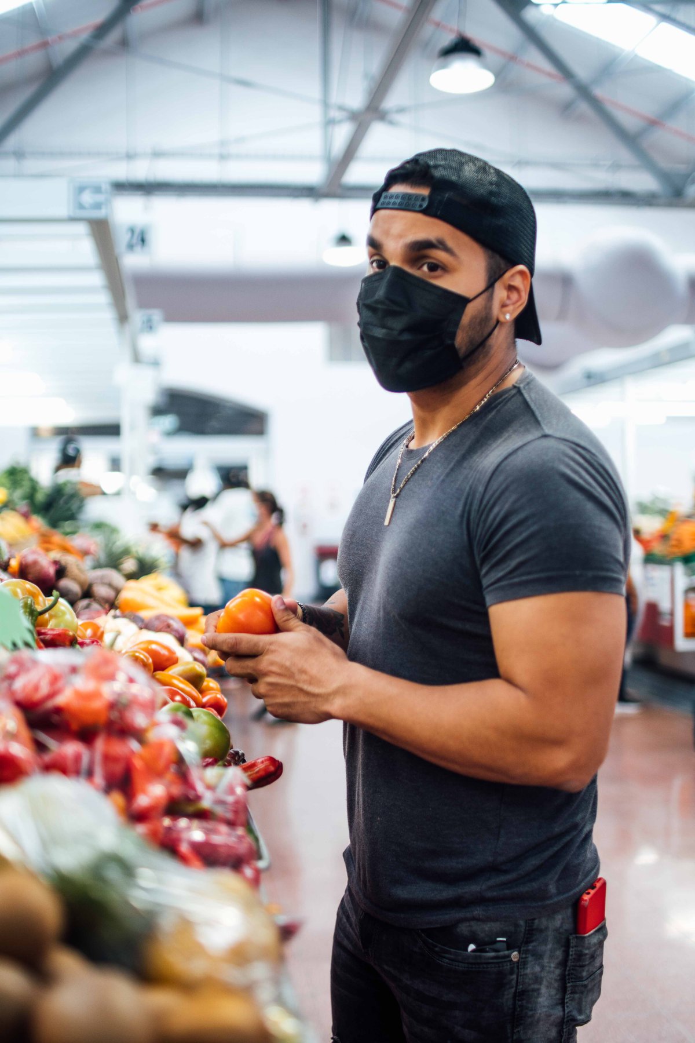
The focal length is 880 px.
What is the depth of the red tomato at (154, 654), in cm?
164.1
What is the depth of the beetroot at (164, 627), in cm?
218.4
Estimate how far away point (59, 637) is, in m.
1.37
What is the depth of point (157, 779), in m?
0.75
